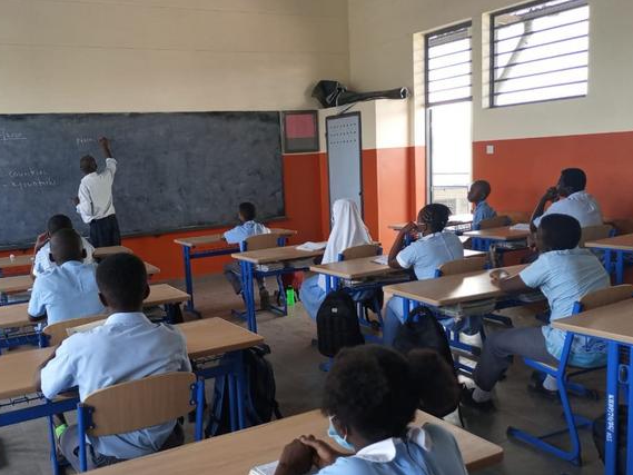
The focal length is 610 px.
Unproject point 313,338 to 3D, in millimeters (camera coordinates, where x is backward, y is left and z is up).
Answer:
(-5056, 31, -838)

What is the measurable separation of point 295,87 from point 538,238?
18.3 ft

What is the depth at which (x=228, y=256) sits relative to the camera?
788 centimetres

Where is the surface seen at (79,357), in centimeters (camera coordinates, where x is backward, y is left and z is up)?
(-199, 79, -40)

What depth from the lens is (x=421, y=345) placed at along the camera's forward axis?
3.35 meters

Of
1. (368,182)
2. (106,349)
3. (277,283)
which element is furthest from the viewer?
(368,182)

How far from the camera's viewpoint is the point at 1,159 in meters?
6.21

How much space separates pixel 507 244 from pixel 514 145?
1.51m

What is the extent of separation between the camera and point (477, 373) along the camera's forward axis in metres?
3.43

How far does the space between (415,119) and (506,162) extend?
63.3 inches

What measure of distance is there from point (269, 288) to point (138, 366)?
5053 millimetres

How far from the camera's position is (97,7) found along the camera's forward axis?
6.70 m

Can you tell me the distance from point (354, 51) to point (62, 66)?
13.0 ft

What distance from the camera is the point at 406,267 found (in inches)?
161

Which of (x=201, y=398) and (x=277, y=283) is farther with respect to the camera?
(x=277, y=283)

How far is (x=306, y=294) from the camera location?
15.6 ft

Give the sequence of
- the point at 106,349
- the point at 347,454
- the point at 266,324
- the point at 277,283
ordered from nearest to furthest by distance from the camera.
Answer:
the point at 347,454
the point at 106,349
the point at 266,324
the point at 277,283

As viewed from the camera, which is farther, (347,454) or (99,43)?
(99,43)

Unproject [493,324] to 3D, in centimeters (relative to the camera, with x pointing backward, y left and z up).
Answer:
(-535, -151, -74)

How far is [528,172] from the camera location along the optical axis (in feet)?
21.7

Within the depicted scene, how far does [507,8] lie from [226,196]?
12.7ft

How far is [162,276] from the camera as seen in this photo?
7.38m

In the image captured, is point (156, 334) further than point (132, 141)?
No
